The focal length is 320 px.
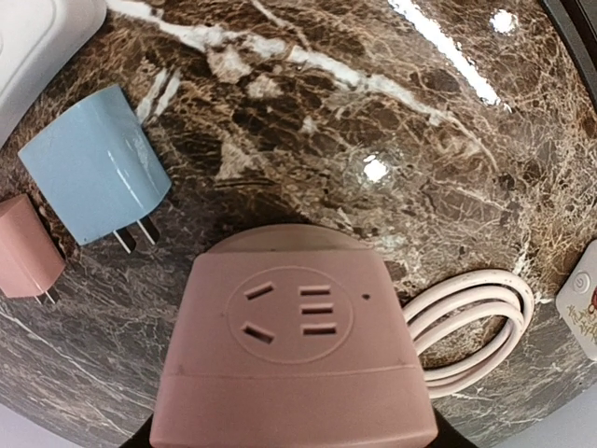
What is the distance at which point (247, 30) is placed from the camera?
87 mm

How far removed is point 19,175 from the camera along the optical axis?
11.1 cm

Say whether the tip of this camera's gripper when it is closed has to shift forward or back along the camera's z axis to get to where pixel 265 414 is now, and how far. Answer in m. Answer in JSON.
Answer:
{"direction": "back", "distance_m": 0.038}

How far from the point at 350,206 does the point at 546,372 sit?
0.302 metres

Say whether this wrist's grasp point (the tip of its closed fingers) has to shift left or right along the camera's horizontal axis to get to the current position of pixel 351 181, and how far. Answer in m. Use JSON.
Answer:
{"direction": "right", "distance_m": 0.020}

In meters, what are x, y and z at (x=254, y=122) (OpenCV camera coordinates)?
(-0.012, -0.035, 0.104)

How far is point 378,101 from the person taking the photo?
10.0cm

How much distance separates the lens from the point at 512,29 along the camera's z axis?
81 mm

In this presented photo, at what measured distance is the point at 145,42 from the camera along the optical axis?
0.087 m

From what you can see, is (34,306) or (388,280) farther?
(34,306)

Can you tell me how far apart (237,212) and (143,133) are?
0.047m

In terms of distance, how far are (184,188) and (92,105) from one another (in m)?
0.049

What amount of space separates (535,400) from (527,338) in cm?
20.1

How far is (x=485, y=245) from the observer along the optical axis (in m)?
0.134

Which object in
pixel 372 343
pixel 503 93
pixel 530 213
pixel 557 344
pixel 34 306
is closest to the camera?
pixel 372 343

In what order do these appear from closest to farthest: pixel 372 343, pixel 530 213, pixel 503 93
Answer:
pixel 372 343 → pixel 503 93 → pixel 530 213

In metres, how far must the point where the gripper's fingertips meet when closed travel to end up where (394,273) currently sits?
0.075

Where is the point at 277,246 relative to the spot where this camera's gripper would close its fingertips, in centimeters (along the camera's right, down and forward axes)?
(-0.7, -4.6, 2.3)

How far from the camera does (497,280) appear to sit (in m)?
0.141

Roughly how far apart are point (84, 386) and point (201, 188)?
0.796 ft

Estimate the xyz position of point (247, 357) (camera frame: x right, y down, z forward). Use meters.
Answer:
(-0.009, 0.029, 0.065)

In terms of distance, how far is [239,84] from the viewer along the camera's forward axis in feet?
0.317

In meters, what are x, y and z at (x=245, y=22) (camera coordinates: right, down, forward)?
(-0.014, -0.063, 0.085)

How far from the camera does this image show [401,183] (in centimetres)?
11.7

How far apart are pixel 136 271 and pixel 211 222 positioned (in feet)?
0.165

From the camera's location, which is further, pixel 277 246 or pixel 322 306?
pixel 277 246

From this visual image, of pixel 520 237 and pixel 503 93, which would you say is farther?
pixel 520 237
